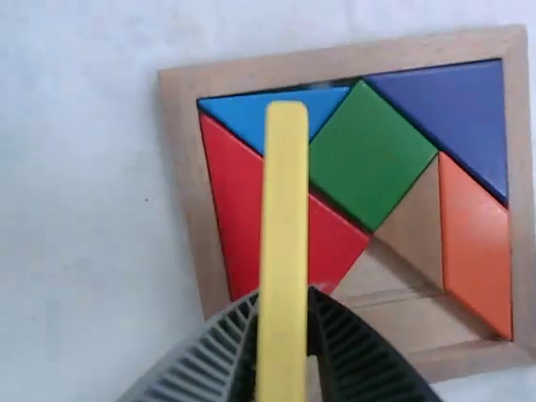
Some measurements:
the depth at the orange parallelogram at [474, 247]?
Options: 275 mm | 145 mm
145 mm
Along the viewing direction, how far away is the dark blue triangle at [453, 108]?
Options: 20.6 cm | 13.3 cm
13.3 cm
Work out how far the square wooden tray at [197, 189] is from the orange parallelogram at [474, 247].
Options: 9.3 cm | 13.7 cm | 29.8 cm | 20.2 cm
9.3 cm
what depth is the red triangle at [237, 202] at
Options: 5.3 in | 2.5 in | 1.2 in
5.3 in
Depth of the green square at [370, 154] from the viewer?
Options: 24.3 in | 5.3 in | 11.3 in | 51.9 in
5.3 in
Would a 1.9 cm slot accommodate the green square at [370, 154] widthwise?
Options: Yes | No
No
